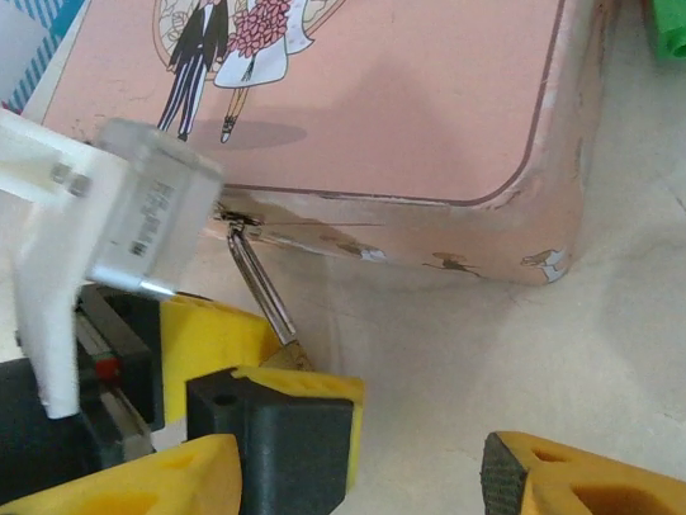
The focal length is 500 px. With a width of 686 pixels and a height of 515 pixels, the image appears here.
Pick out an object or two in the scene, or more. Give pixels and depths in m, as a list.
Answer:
- shackle (259, 284): 0.219 m

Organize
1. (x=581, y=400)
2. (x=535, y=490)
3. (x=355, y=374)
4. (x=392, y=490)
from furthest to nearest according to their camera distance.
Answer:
(x=355, y=374)
(x=392, y=490)
(x=581, y=400)
(x=535, y=490)

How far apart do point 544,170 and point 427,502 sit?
13.7 cm

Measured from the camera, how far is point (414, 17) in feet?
0.49

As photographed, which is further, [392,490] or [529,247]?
[392,490]

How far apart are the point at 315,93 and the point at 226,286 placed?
0.14m

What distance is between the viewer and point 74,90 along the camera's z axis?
0.25m

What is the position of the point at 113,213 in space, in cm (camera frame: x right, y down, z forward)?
(-5.7, -1.1, 12.5)

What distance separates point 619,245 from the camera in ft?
0.60

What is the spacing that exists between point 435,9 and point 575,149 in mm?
58

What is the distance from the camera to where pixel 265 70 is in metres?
0.18

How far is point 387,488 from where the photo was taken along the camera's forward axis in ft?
0.65

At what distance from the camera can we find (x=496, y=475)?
8.4 centimetres

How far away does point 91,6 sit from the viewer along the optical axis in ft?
0.86

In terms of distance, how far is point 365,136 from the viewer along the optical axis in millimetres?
146

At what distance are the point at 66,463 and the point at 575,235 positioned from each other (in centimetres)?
17.7

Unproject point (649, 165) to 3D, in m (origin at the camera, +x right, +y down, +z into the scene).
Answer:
(0.116, -0.035, 0.185)

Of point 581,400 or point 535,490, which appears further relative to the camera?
point 581,400
